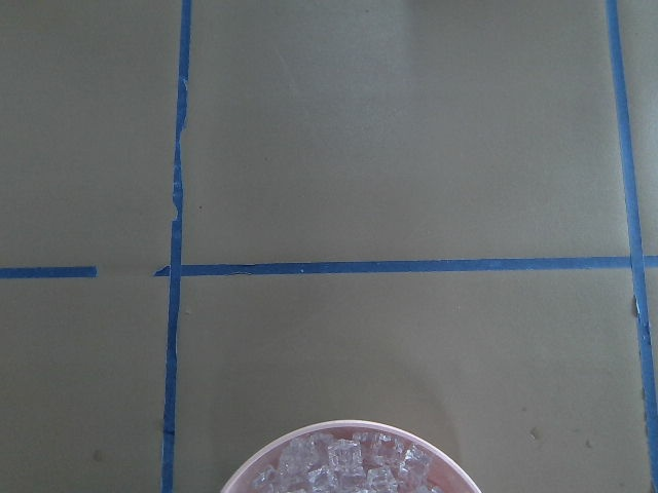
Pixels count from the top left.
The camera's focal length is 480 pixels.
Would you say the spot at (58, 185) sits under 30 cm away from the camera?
no

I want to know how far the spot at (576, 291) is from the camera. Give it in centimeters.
Estimated at 40.9 cm.

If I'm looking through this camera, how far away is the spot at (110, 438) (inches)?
The depth is 16.1 in.

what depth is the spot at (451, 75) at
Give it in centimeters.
Roughly 44.0 cm.

